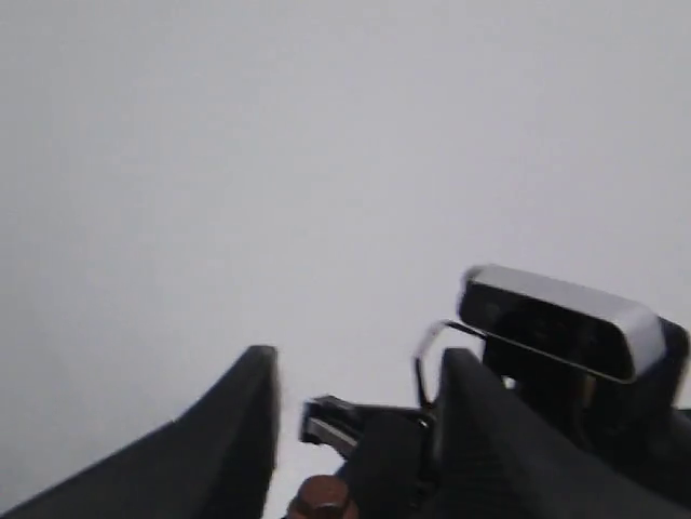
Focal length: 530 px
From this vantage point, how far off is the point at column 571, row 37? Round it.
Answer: 23 inches.
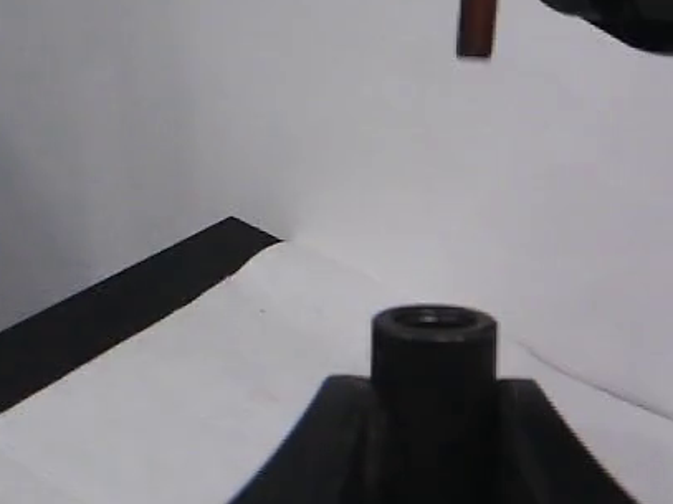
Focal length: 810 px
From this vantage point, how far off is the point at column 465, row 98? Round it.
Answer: 27 inches.
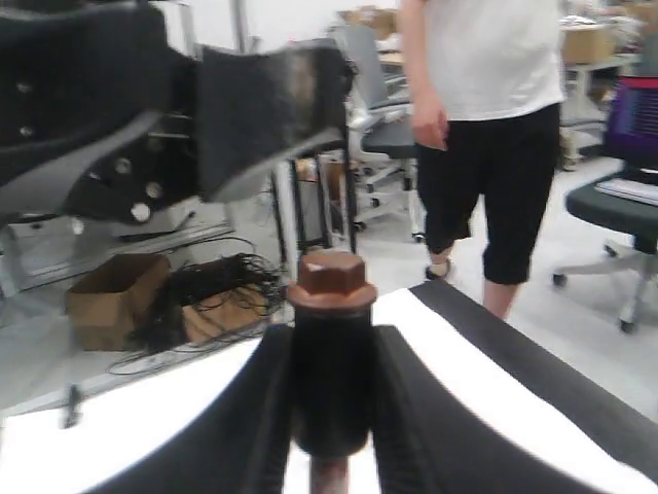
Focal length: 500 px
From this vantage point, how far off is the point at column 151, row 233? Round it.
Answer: 121 inches.
